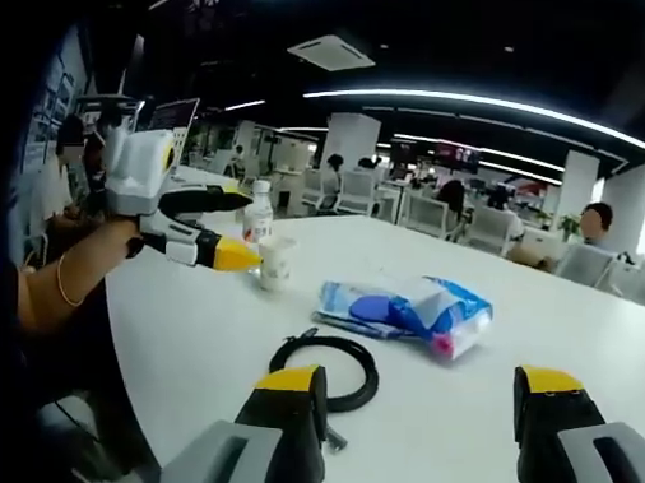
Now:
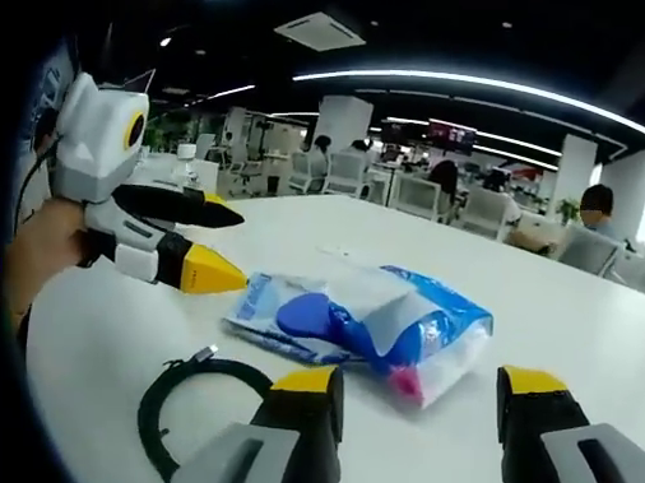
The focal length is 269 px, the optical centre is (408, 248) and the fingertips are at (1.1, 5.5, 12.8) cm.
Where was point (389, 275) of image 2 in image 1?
[428, 282]
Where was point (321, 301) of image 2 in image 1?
[383, 300]
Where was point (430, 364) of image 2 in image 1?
[458, 330]
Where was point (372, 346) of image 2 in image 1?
[421, 323]
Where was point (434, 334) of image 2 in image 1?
[458, 314]
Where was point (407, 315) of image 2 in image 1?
[442, 304]
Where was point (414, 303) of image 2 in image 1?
[446, 297]
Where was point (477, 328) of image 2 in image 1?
[483, 313]
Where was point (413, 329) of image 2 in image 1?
[446, 311]
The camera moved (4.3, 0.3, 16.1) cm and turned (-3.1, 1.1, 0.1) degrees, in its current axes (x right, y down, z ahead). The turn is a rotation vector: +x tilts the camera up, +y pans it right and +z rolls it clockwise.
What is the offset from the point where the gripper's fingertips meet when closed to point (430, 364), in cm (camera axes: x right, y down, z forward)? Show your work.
In image 1: (458, 330)
Lens distortion: small
With the camera's turn undone = (458, 330) rotated by (3.1, -1.1, -0.1) degrees = (452, 314)
Parallax in y = 314 - 364 = -50 px
Pixels from centre = 314 - 248 = 66 px
Depth = (focal length * move down - pixels from centre * move ahead) / parallax = (269 * 0.3 - 66 * 16.1) / (-50) = (80.7 - 1062.6) / (-50) = -981.9 / (-50) = 19.6 cm
Right of the camera: about 1.7 cm
Down from the camera: about 9.1 cm
Offset = (right, down, depth) - fingertips = (1.7, 9.1, 19.6) - (1.1, 5.5, 12.8) = (0.6, 3.6, 6.8) cm
Between the fingers? no
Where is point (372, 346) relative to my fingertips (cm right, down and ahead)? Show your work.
In image 1: (421, 323)
Lens distortion: too large to triangulate
Depth by eye: about 22.4 cm
Right of the camera: about -3.1 cm
Down from the camera: about 8.6 cm
Offset = (right, down, depth) - fingertips = (-3.1, 8.6, 22.4) - (1.1, 5.5, 12.8) = (-4.2, 3.1, 9.6) cm
Between the fingers? no
